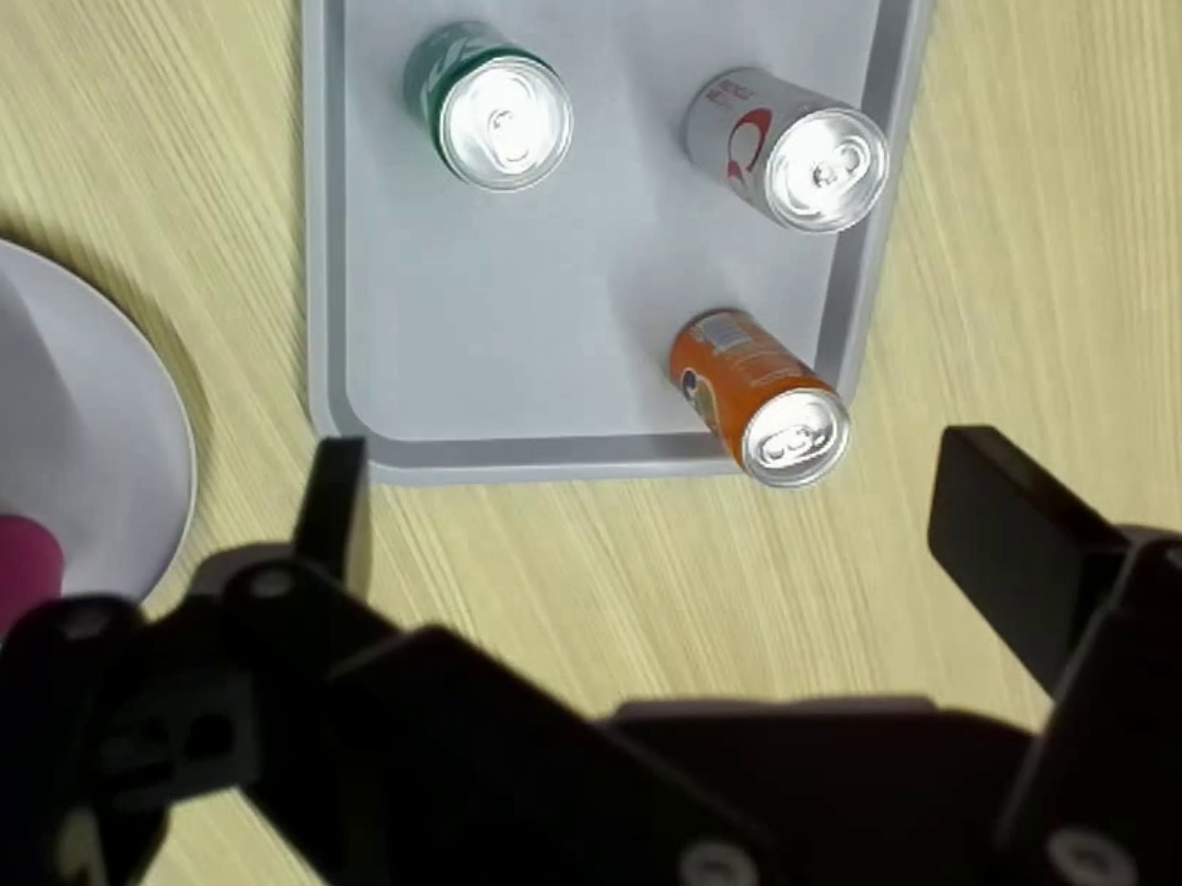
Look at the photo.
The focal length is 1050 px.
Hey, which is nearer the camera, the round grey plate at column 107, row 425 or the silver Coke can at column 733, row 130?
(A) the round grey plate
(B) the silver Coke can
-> B
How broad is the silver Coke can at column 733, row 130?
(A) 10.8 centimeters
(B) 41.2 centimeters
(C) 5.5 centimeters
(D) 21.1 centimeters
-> C
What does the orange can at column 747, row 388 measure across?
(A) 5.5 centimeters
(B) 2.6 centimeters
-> A
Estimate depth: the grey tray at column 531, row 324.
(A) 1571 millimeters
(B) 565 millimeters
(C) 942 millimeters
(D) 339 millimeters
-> B
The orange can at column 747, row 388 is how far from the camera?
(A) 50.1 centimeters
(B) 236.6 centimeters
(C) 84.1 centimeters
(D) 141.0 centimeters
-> A
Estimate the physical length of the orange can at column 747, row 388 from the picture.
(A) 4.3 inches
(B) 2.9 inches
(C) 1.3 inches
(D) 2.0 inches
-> A
